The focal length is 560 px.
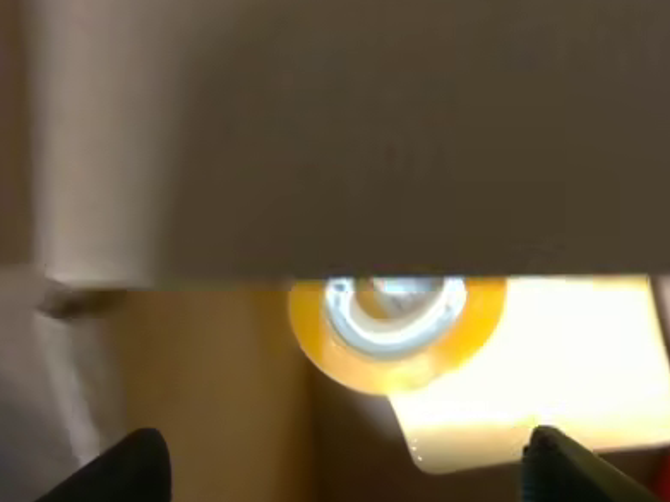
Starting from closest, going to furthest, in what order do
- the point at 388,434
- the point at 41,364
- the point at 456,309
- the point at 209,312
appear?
the point at 209,312 < the point at 456,309 < the point at 388,434 < the point at 41,364

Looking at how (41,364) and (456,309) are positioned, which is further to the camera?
(41,364)

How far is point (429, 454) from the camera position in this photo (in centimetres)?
17.3

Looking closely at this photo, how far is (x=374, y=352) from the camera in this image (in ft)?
0.497

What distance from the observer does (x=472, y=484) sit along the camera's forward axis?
0.186 m

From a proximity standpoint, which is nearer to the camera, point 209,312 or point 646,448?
point 209,312

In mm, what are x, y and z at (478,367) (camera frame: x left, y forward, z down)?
(-42, 160, 34)

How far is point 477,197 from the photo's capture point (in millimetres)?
65

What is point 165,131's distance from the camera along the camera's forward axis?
0.070 metres

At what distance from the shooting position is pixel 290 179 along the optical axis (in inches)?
2.68

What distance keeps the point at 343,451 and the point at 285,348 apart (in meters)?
0.055

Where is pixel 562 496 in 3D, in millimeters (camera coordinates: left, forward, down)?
(-32, 76, 34)

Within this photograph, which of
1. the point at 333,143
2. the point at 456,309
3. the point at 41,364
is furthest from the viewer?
the point at 41,364

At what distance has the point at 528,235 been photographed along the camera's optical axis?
0.211 feet

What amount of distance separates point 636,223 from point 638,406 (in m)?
0.112

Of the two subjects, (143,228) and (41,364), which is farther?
(41,364)

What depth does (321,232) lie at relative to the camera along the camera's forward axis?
68 mm

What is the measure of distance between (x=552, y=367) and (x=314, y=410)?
0.260 ft

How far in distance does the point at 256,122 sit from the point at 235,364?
0.077 m

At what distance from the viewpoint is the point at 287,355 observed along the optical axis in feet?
0.533

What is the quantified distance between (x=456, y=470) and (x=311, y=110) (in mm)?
144

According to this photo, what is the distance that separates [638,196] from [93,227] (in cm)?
6.8

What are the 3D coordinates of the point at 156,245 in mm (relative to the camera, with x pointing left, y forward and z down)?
(23, 73, -1)
